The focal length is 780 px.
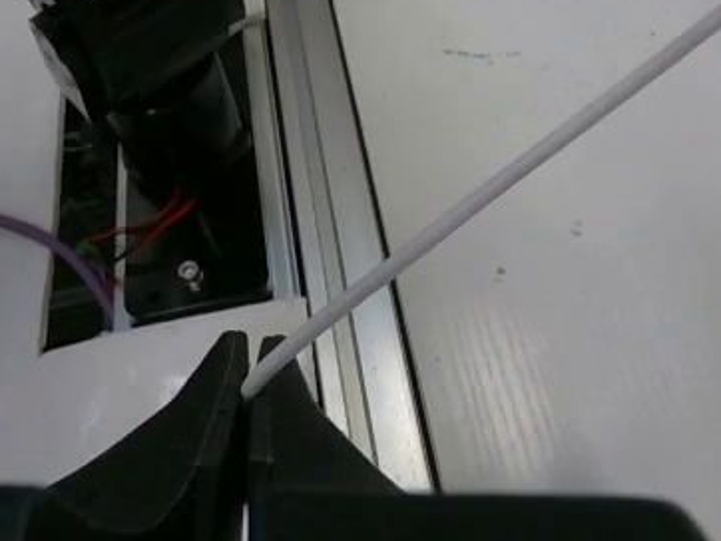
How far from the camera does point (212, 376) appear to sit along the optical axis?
4.56 inches

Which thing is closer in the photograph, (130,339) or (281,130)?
(130,339)

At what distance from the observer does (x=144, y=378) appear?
13.38 inches

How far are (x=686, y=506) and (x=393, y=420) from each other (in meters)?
0.11

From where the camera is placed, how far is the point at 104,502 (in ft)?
0.23

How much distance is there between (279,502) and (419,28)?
0.44m

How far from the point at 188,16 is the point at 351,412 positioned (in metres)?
0.17

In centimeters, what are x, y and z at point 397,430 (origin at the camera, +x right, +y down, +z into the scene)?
(1.4, 6.4, 31.8)

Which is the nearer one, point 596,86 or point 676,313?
point 676,313

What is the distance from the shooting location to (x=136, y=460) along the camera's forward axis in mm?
84

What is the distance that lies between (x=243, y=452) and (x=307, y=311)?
0.26m

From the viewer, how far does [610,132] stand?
38.6cm

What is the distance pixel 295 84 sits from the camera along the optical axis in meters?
0.44

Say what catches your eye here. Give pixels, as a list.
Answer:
- white cable (586,120)

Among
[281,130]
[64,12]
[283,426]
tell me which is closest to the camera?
[283,426]

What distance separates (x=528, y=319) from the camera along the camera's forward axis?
338 mm

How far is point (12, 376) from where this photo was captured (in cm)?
35.2

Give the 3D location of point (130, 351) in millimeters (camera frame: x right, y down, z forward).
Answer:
(-105, 37, 349)
